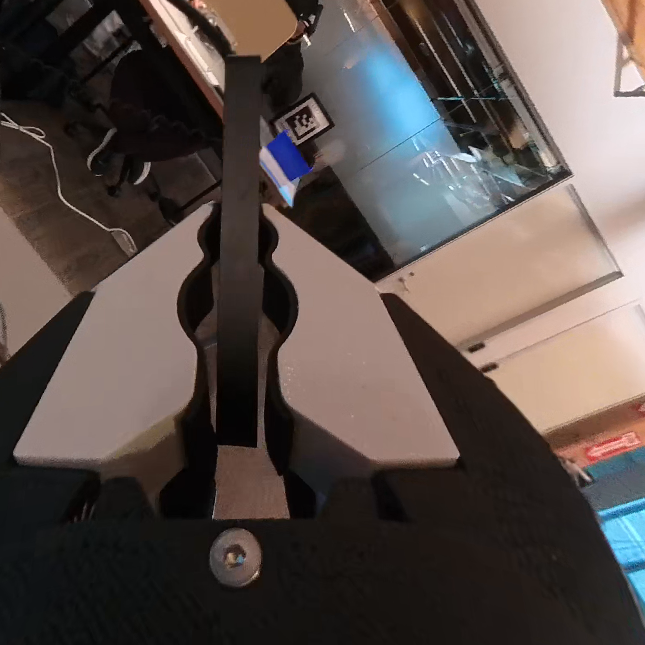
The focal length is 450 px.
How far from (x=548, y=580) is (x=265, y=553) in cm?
3.3

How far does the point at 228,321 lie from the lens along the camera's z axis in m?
0.115

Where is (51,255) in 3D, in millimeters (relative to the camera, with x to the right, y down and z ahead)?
(-1070, -262, 1581)

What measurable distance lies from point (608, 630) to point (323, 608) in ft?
0.101

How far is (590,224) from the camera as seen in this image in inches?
156.98

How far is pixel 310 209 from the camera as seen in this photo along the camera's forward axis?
12.924ft

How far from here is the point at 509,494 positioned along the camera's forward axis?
0.070 metres

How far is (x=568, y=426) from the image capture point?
11.033 ft

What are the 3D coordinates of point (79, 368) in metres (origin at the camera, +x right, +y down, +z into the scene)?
(-0.043, 0.008, 0.074)

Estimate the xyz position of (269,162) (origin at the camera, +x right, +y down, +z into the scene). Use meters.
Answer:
(-0.216, -0.642, 1.689)

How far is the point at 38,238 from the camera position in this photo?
1550mm

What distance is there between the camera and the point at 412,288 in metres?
4.262

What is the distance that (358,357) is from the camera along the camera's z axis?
0.085 m

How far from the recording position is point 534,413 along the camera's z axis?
15.873 ft
